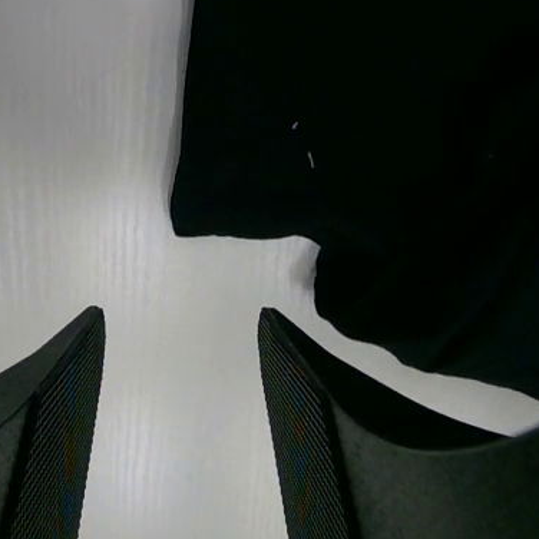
Q: Is the gripper currently to the right of the black cloth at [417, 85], so that it must move left? Return a boolean.
A: false
Q: What is the forward (approach-axis) distance from the jaw tips to the black cloth?
A: 89 mm
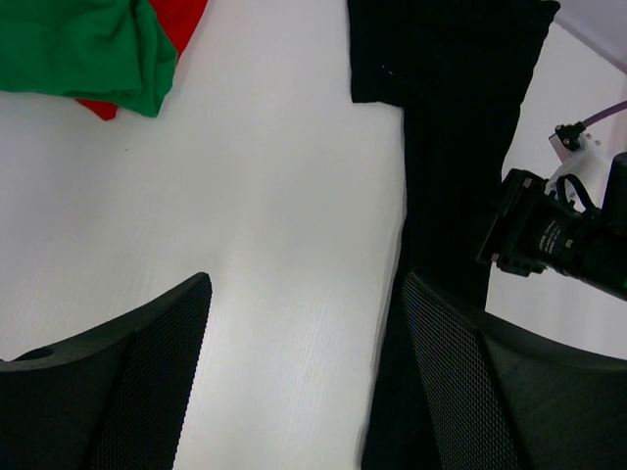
Q: Is the gripper currently to the right of the green cloth t-shirt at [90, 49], so that it must move left? Return a boolean.
A: true
Q: What is the forward (approach-axis) distance from the jaw tips to the green cloth t-shirt?
A: 209 mm
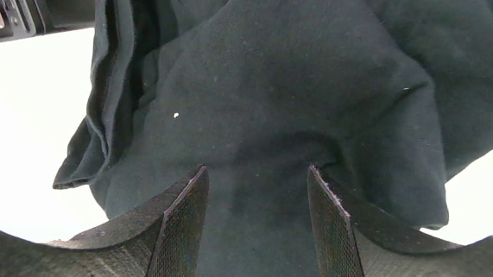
Q: Is the gripper currently to the right of the black cloth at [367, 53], so that it must move left? Return a boolean.
A: false
Q: What is the forward (approach-axis) distance from the jaw tips to the black cloth?
A: 37 mm
